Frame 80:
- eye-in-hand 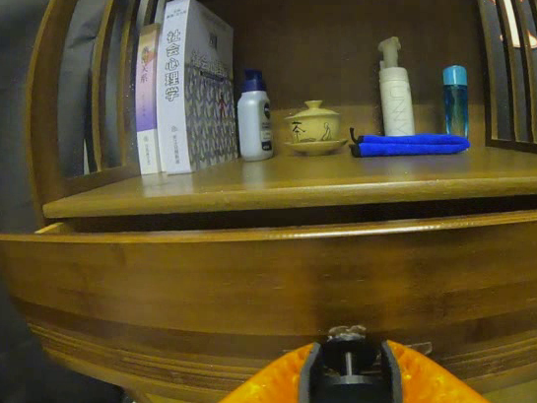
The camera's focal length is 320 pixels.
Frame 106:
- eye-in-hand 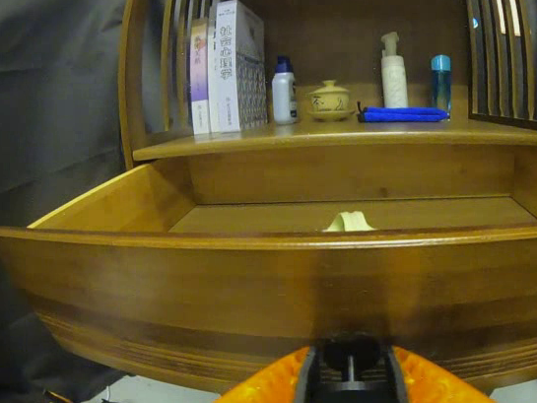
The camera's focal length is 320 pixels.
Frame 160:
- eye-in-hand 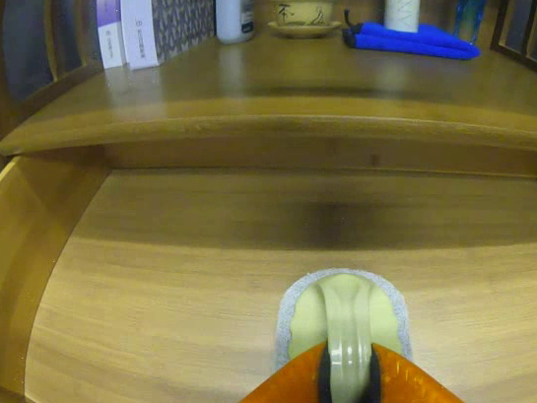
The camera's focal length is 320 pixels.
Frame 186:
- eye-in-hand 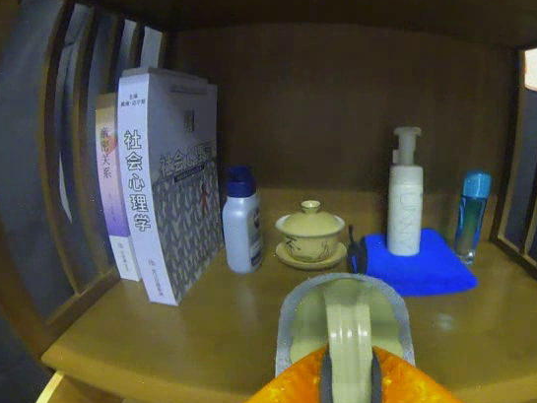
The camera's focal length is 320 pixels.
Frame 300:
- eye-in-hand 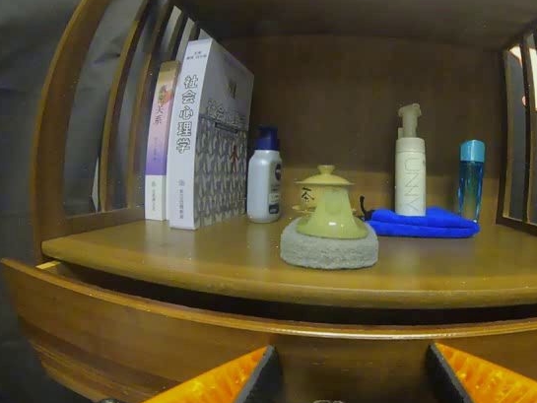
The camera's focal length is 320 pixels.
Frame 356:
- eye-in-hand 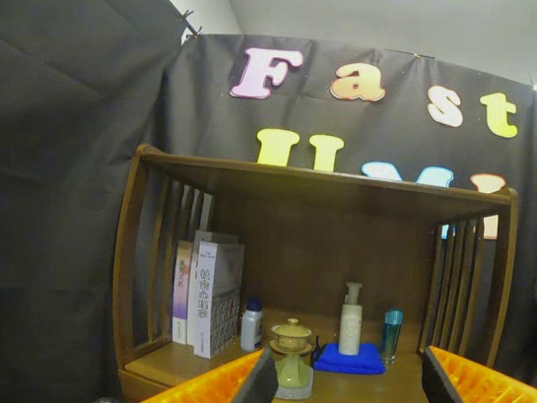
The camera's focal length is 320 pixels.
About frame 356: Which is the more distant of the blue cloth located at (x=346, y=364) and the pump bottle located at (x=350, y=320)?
The pump bottle
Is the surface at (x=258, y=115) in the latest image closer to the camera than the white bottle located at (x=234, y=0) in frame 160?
No
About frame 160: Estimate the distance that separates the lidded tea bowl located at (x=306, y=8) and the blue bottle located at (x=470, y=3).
20.0cm
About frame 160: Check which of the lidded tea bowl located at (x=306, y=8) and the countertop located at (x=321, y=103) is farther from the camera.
The lidded tea bowl
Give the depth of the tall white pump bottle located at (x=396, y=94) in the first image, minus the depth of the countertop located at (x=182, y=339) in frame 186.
14.1cm
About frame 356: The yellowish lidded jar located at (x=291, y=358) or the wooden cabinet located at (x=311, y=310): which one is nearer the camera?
The yellowish lidded jar
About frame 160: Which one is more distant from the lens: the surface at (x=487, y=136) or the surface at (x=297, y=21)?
The surface at (x=297, y=21)
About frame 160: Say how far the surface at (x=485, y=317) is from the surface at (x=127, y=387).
25.3cm
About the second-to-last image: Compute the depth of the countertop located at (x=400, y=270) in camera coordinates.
21.0cm
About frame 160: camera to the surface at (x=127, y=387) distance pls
16.8cm
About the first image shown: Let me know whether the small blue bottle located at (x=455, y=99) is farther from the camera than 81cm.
No
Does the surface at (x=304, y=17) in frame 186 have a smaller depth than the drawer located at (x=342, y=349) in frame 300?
No
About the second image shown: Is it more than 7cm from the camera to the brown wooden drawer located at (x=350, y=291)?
Yes
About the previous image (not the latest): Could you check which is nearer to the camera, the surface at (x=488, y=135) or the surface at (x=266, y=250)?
The surface at (x=266, y=250)
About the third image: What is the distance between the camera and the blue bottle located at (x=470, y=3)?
26.0cm
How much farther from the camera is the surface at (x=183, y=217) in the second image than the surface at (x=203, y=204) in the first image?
25.4cm
